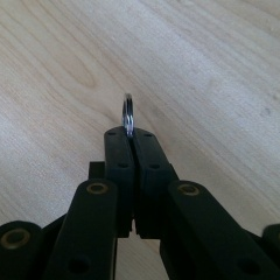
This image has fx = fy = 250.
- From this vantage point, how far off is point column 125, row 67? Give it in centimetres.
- Point column 125, row 67 sits about 13.0 centimetres away.
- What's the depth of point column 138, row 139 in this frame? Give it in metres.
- 0.097 metres from the camera.
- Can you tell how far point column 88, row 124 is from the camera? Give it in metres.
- Close to 0.128 metres.
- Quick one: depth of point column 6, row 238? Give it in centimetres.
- Roughly 5.4 centimetres.
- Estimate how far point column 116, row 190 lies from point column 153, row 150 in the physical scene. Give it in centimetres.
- About 2.4 centimetres apart.
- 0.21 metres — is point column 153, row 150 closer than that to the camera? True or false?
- true
